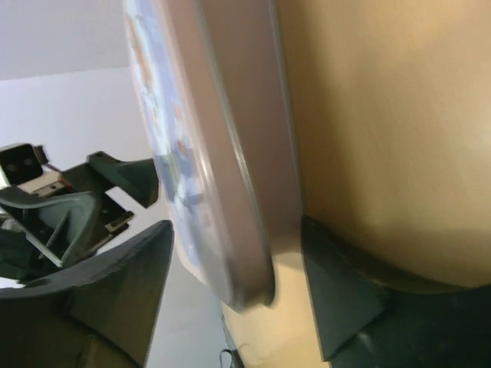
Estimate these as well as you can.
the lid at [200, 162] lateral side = Left
